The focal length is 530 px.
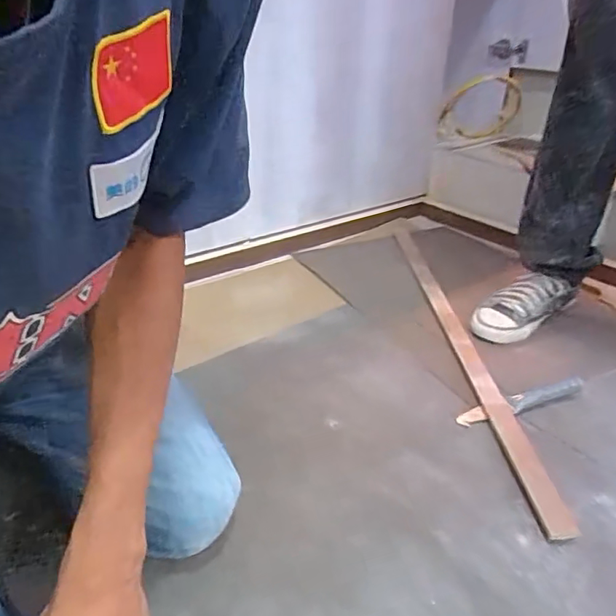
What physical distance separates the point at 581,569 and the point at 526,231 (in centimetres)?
57.7

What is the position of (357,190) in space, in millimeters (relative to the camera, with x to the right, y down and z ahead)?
(123, -291, 1315)

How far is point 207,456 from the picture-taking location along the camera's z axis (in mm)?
531

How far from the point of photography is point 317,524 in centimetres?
59.6

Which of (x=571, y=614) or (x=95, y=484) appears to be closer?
(x=95, y=484)

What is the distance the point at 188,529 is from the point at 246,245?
2.540 ft

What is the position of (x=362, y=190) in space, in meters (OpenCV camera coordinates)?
(0.137, -0.293, 1.323)

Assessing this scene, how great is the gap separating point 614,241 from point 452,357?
1.701ft

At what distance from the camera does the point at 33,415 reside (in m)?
0.475

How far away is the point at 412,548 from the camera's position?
0.569m

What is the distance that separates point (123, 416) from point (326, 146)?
982 millimetres

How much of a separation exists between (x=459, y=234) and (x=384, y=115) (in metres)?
0.460

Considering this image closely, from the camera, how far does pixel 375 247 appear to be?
1.295 metres

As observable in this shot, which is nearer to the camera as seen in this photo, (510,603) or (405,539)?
(510,603)

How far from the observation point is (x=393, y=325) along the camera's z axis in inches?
39.29

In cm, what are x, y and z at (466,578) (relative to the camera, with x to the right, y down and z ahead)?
(16.2, 27.6, 54.2)

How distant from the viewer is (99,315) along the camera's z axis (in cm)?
38.5

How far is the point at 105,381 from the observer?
37.7 centimetres

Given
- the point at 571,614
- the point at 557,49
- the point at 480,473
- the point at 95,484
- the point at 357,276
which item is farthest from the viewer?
the point at 557,49

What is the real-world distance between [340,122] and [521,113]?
2.017 ft

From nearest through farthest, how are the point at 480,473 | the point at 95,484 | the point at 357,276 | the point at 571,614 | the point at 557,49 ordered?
the point at 95,484 → the point at 571,614 → the point at 480,473 → the point at 357,276 → the point at 557,49

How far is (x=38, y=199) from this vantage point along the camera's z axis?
0.779 ft

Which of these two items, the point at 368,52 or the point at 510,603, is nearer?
the point at 510,603
